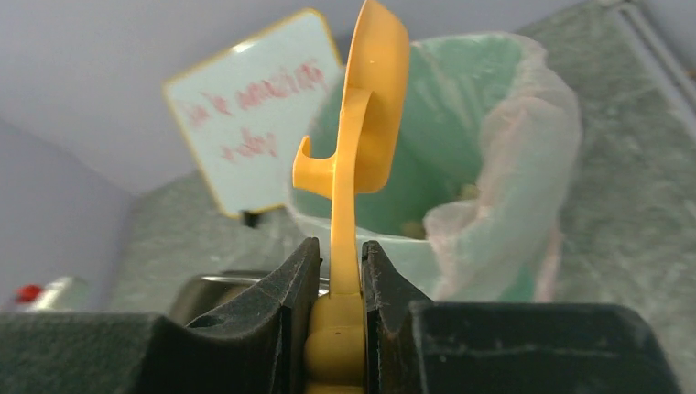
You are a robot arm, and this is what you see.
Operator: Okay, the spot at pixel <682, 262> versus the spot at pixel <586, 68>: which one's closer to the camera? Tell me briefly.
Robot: The spot at pixel <682, 262> is the nearer one.
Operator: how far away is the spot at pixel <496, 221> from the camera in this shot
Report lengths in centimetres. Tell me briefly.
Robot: The spot at pixel <496, 221> sits about 26.2 cm away.
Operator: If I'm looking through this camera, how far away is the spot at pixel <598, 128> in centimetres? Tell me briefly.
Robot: That's 52.6 cm.
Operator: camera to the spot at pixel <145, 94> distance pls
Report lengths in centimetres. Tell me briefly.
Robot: It's 81.4 cm away.
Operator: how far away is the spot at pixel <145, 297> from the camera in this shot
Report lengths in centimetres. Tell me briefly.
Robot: That's 84.0 cm.
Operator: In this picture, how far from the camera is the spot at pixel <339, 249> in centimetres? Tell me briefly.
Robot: The depth is 13.2 cm.
